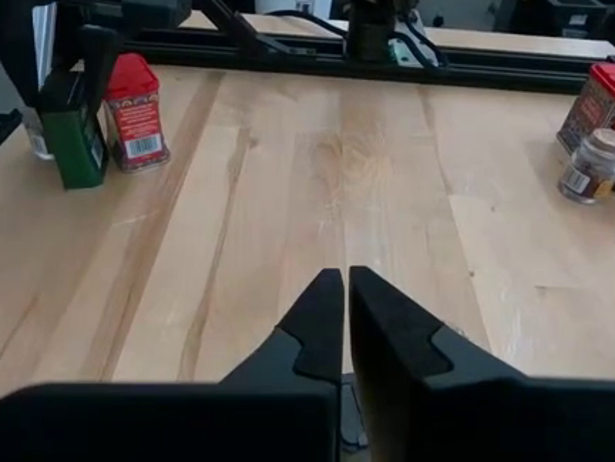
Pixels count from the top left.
Tell me the sideways offset of the jar at (594, 170) relative to the end effector.
Options: 25 centimeters right | 25 centimeters left
Answer: 25 centimeters right
How far does the jar at (594, 170) lie from the point of view of this shot?
Options: 64 centimeters | 104 centimeters | 25 centimeters | 40 centimeters
Answer: 40 centimeters
